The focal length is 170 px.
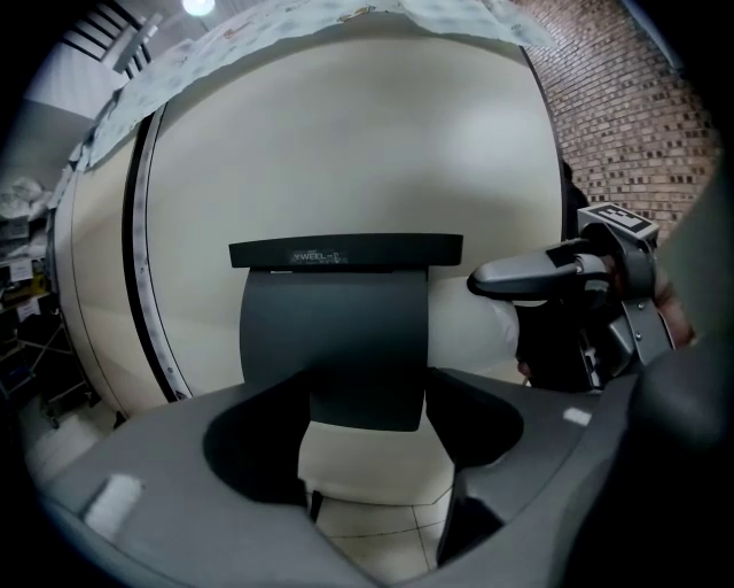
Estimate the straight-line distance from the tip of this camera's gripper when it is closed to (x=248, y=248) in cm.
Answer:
12.8

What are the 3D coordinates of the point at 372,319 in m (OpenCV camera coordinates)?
(0.002, 0.017, 0.103)

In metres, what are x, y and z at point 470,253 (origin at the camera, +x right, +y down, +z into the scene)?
(0.125, -0.047, 0.192)

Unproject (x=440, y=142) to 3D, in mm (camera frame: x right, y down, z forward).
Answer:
(87, -179, 162)

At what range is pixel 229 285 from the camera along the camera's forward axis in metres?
0.240

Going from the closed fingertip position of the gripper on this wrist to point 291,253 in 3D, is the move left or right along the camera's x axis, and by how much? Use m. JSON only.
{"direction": "left", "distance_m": 0.059}

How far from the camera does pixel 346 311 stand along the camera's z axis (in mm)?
105

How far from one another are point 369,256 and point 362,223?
4.28 inches

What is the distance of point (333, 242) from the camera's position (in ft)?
0.343

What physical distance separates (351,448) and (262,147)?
607mm

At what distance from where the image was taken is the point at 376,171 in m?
0.180

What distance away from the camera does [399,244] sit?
101 mm

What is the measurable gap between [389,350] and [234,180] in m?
0.310

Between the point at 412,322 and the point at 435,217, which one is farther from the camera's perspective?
the point at 435,217

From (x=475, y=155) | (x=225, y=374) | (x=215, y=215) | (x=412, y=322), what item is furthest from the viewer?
(x=225, y=374)

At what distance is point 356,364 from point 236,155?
1.084 ft

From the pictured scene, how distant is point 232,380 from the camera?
304 millimetres

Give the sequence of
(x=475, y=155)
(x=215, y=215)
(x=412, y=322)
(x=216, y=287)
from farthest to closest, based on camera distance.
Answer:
(x=216, y=287)
(x=215, y=215)
(x=475, y=155)
(x=412, y=322)

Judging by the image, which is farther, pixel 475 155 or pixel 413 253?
pixel 475 155

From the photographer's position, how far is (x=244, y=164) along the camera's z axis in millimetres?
189

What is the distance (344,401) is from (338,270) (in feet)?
0.286

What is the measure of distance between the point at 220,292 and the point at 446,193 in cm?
37.3

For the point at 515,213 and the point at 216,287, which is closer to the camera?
the point at 515,213

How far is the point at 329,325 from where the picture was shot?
0.344ft

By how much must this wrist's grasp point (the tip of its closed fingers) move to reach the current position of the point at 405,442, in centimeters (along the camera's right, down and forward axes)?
(7.2, 27.6, 19.1)

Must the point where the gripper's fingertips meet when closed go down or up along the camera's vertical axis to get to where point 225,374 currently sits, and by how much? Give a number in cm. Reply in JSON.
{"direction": "down", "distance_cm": 13.7}

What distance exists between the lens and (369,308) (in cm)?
10.3
